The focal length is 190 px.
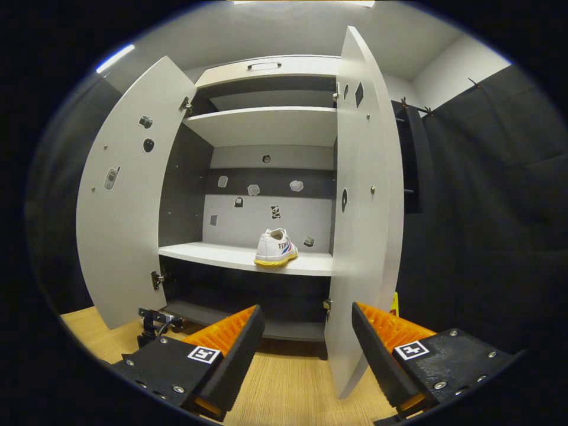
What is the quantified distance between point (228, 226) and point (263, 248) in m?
0.370

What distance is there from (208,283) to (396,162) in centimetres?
77.5

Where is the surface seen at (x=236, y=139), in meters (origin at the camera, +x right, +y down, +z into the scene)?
(-0.190, -0.319, 0.668)

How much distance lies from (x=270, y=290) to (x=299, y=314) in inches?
7.38

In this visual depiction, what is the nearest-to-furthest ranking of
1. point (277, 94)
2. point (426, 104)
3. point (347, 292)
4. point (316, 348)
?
point (347, 292)
point (316, 348)
point (277, 94)
point (426, 104)

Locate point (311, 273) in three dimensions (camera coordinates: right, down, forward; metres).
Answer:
(0.058, 0.149, 0.388)

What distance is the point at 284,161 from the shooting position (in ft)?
2.302

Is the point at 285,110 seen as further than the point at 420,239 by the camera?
No

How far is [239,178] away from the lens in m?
0.720

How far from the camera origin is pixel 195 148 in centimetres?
61.1

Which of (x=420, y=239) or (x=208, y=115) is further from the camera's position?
(x=420, y=239)

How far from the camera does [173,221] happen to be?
0.547 metres

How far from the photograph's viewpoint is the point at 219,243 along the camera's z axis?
71.3 centimetres

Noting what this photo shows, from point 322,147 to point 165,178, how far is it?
0.570 m

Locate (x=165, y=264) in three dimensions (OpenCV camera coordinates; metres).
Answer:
(-0.380, 0.178, 0.498)

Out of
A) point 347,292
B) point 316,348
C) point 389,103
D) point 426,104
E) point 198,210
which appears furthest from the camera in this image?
point 426,104

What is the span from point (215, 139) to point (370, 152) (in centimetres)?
65.3

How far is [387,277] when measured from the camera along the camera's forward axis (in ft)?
0.435

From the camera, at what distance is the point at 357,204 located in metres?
0.232

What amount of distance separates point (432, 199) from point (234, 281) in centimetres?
103.0

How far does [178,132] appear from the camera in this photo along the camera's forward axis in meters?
0.491

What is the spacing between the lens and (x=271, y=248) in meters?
0.386

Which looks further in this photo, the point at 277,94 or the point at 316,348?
the point at 277,94
